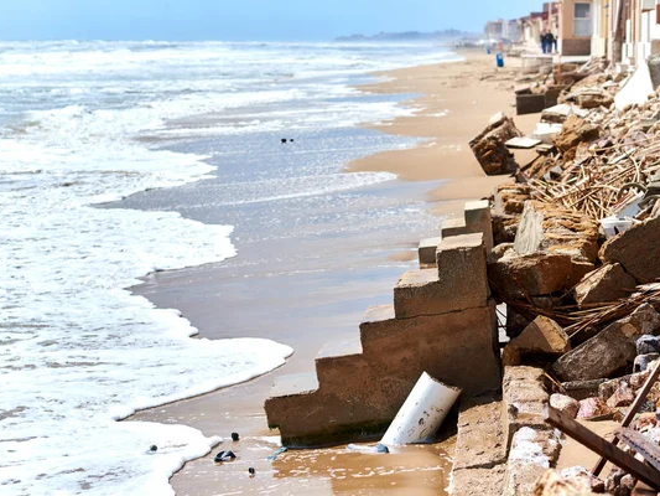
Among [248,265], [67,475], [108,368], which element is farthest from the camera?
[248,265]

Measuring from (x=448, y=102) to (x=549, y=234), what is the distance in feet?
82.8

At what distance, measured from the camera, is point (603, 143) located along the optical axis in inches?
510

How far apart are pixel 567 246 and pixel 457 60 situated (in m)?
71.6

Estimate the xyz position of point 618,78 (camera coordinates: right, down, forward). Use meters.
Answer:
(6.33, -3.71, 22.48)

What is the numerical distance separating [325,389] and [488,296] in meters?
1.21

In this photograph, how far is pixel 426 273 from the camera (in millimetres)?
6711

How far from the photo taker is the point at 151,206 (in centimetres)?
1564

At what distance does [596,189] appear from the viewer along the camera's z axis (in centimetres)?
969

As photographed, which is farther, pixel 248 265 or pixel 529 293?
pixel 248 265

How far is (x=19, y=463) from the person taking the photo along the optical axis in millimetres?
6569

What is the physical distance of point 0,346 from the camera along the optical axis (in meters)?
8.85

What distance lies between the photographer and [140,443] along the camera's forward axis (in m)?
6.81

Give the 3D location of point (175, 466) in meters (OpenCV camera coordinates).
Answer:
(-0.96, 1.35, 6.36)

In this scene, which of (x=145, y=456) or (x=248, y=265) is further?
(x=248, y=265)

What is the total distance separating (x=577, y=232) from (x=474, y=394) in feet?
5.91

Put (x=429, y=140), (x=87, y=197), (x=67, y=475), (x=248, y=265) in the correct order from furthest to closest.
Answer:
(x=429, y=140)
(x=87, y=197)
(x=248, y=265)
(x=67, y=475)

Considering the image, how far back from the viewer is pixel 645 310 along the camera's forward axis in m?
6.27

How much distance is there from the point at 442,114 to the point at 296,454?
867 inches

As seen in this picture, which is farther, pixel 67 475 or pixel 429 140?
pixel 429 140

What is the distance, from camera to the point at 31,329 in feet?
30.6

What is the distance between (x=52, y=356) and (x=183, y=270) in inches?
114

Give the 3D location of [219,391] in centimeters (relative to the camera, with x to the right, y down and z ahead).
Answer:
(-82, 106, 763)
